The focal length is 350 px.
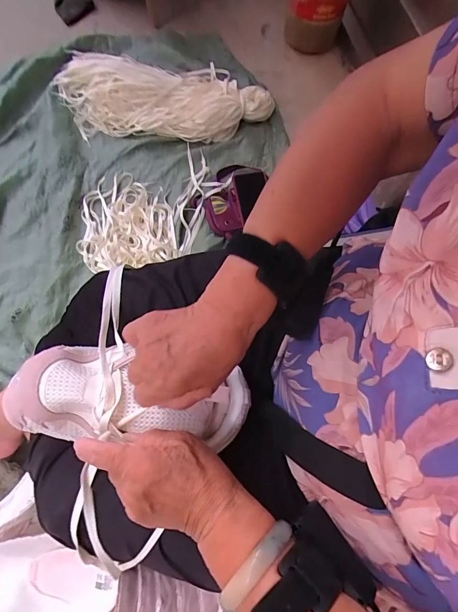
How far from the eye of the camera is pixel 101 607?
442mm

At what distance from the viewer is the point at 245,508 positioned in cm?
25.7

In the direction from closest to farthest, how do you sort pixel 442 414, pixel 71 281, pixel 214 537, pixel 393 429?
1. pixel 442 414
2. pixel 393 429
3. pixel 214 537
4. pixel 71 281

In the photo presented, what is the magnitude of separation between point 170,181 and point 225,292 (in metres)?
0.697

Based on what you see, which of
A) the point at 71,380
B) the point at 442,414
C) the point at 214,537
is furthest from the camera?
the point at 71,380

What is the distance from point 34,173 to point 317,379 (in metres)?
0.852

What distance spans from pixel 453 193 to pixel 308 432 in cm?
20.6

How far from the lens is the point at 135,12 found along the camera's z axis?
1.031 metres

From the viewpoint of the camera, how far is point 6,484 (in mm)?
608

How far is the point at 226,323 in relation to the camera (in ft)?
0.880

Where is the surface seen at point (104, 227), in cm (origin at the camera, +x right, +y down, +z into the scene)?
(-29.1, -18.4, 82.6)

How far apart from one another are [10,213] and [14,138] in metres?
0.213

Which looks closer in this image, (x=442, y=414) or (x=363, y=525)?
(x=442, y=414)

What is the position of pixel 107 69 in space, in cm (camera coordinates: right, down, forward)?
(-31.1, -60.2, 90.5)

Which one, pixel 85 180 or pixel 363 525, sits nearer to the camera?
pixel 363 525

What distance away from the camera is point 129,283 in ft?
1.314

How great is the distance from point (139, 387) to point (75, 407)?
0.315 ft

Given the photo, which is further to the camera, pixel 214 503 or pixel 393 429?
pixel 214 503

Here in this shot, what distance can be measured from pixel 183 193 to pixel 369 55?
35.48 inches

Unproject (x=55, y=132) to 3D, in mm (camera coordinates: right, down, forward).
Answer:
(-437, -437, 891)

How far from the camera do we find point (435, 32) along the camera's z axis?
23.1cm

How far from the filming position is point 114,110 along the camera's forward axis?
2.926 feet

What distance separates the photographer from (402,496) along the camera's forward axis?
0.630ft
